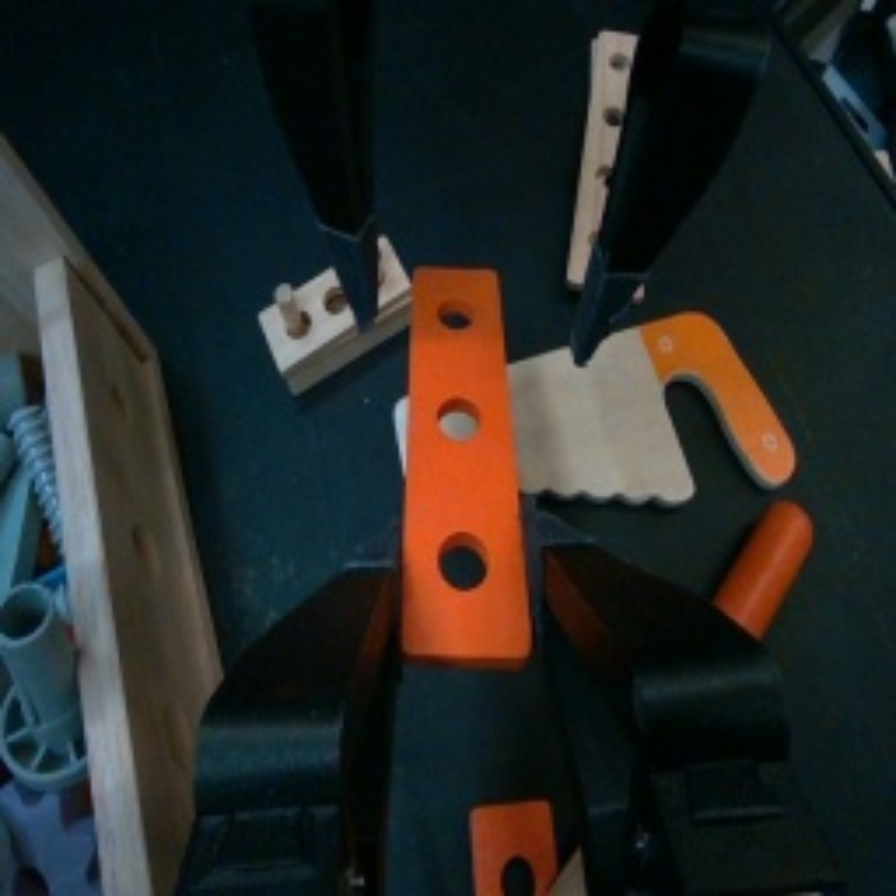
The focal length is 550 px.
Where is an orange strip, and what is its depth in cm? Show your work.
Pixel: (523, 831)
Edge pixels: (475, 851), (555, 847)
Apparent span = √((555 − 475)² + (851 − 847)²) = 80 px
Physical span ≈ 3.0 cm
Depth = focal length × physical span ÷ apparent span = 550 × 3.0 ÷ 80 = 20.6 cm
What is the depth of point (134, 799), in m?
0.141
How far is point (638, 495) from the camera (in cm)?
25.3
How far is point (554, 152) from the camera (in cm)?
34.0
